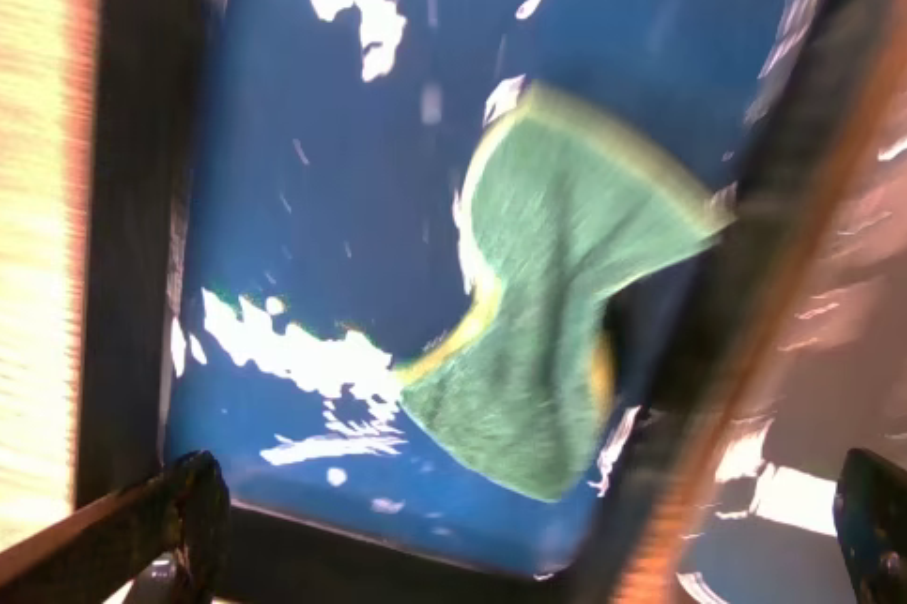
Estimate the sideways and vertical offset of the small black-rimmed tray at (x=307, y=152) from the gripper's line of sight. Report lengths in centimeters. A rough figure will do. left: 7, up: 2
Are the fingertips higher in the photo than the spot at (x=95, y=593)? yes
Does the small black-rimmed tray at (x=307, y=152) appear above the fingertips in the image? yes
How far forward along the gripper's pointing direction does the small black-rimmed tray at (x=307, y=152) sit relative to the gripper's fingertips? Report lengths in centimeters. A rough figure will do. 12
